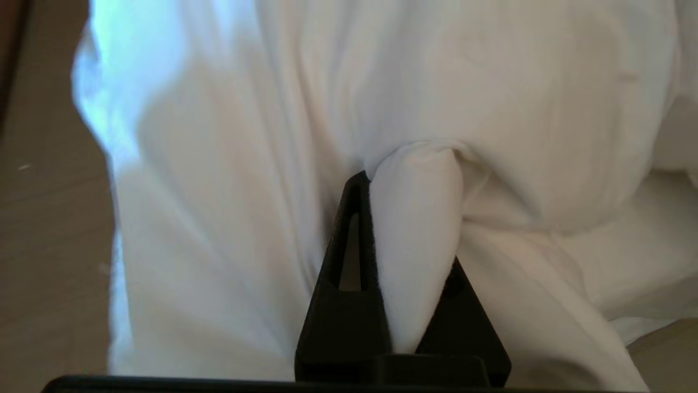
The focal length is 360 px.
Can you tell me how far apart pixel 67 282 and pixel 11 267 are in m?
0.168

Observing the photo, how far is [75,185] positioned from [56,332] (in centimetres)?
43.3

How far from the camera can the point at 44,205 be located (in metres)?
1.001

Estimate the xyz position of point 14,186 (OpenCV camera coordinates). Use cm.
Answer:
(-99.4, -4.5, 104.1)

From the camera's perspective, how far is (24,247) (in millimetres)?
931

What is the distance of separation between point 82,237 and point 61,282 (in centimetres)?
12.5

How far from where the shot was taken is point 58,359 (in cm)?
78.3

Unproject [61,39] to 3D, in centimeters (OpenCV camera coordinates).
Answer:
(-115.3, -64.6, 140.3)

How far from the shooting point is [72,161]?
108.2cm

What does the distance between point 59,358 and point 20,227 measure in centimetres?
41.8

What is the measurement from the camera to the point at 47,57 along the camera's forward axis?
1353 millimetres

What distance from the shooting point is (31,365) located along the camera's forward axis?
777mm

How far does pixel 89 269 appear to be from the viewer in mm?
893

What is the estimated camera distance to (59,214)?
3.227 ft

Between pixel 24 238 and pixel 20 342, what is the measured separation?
0.952ft

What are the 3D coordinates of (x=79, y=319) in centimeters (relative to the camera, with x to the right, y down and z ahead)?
(-63.9, 27.8, 82.8)

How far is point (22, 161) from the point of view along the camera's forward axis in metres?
1.091

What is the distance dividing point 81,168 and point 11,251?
28.2cm
